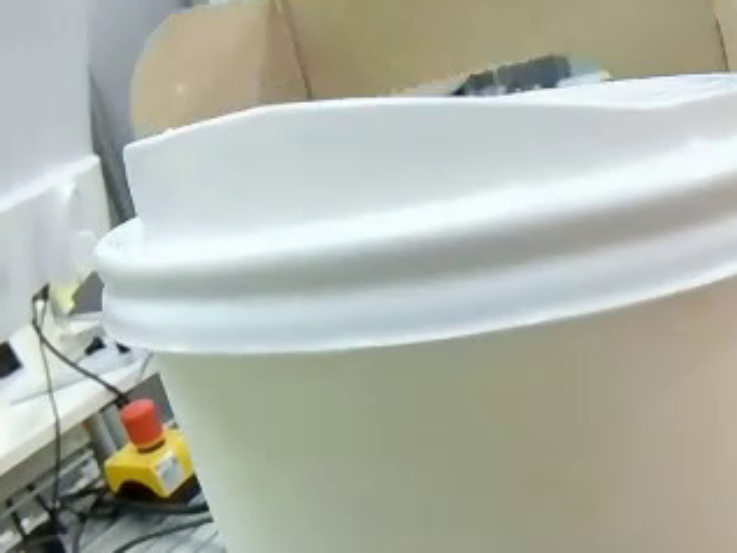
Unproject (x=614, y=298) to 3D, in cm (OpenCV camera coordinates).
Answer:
(1.9, 0.2, 6.4)

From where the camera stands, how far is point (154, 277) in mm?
76

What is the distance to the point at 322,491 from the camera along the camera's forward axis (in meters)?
0.074

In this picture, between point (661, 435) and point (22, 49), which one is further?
point (22, 49)

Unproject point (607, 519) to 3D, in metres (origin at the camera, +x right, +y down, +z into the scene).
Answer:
(0.021, 0.021, 0.070)

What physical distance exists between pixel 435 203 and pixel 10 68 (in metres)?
0.896

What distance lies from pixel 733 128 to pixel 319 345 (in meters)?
0.042

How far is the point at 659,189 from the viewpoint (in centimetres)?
6.4

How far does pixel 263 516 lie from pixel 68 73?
3.737 feet

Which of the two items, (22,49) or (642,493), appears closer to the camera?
(642,493)

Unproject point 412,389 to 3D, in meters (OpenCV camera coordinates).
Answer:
(0.003, 0.009, 0.067)

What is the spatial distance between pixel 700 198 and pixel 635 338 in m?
0.013

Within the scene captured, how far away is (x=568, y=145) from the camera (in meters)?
0.066

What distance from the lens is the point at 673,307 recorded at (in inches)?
2.58

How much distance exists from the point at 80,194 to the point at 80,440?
1.044ft

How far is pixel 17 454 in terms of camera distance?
0.785 meters

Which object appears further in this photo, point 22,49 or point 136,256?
point 22,49

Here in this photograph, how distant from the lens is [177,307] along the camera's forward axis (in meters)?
0.075

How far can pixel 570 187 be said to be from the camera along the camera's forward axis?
0.065 meters

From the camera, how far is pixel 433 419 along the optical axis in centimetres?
6.7
